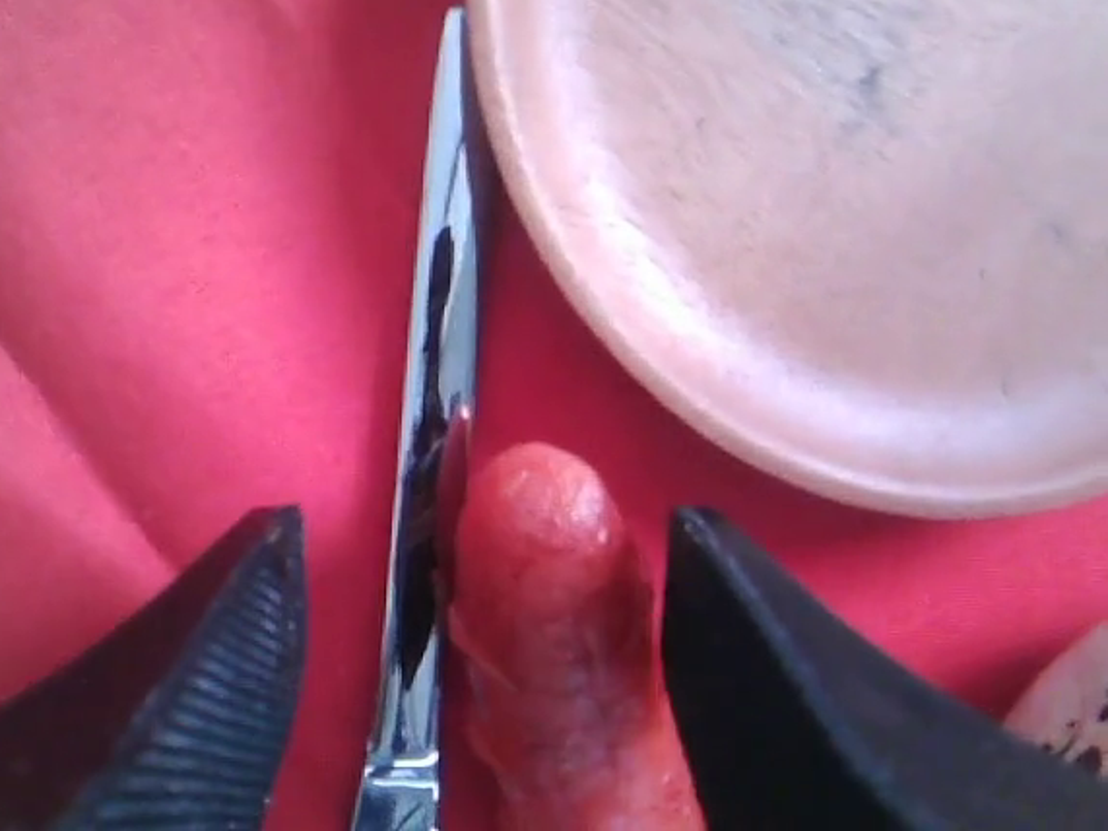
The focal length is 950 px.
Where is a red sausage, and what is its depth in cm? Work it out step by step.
Position in the image: (550, 616)
Endpoints: (467, 669), (650, 628)
Apparent size = sqrt((650 - 467)**2 + (669 - 628)**2) = 188 px
Physical size ~ 2.5 cm
Distance from the camera = focal length * physical size / apparent size = 950 * 2.5 / 188 = 12.6 cm
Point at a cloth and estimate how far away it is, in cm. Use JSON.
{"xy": [148, 107], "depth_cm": 13.0}
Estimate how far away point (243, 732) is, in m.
0.093
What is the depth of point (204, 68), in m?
0.131
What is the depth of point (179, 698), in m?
0.075
